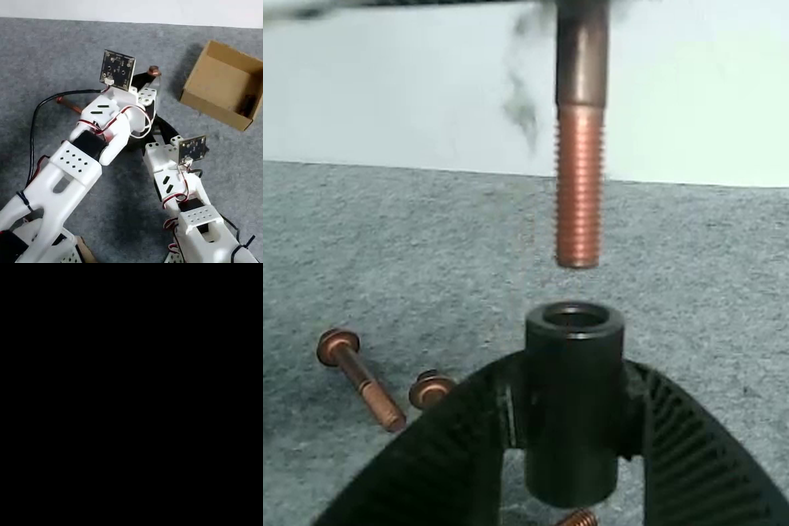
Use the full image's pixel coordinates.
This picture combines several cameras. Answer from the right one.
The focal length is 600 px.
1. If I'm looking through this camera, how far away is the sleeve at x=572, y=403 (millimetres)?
113
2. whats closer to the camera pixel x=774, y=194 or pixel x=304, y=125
pixel x=774, y=194
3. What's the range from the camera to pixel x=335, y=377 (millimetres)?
310
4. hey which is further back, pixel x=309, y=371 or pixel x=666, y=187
pixel x=666, y=187
